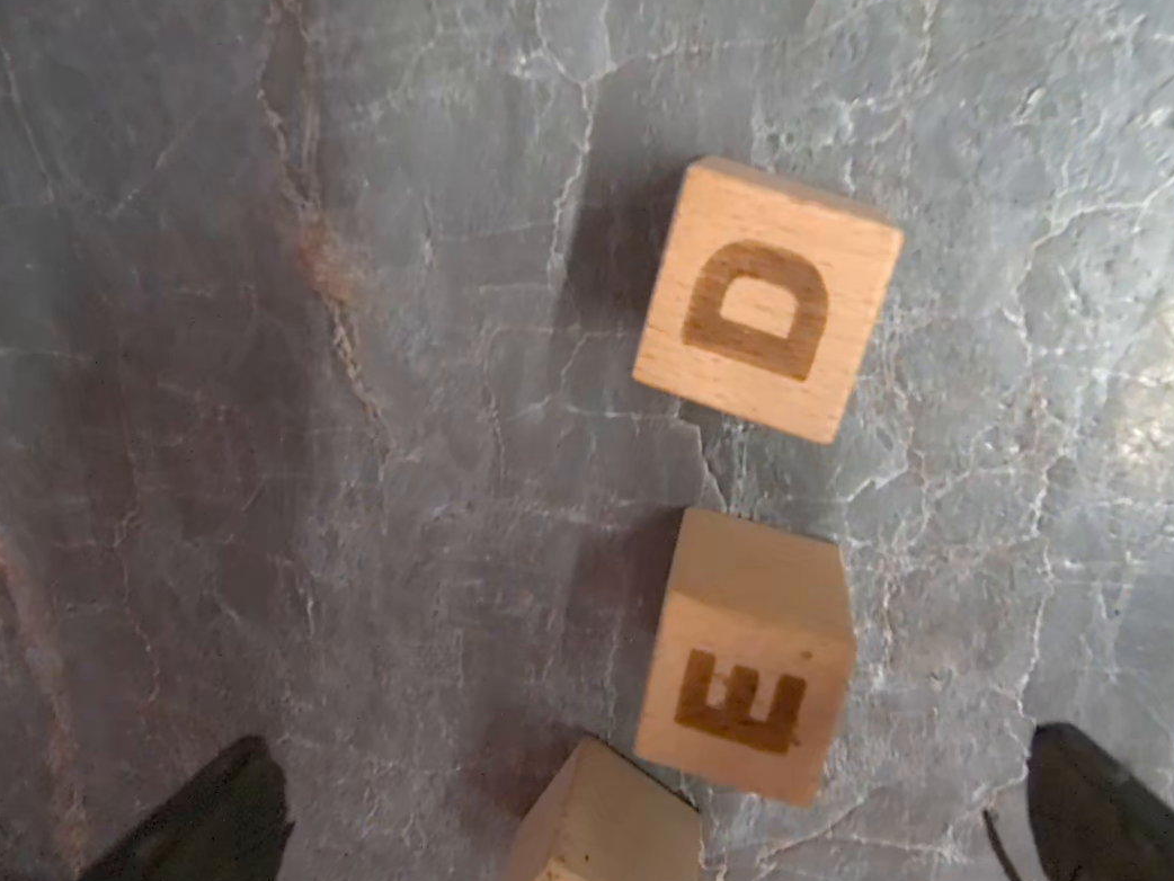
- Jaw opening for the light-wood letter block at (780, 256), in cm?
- Around 3 cm across.
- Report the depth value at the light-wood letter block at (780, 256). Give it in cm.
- Estimated at 10 cm.
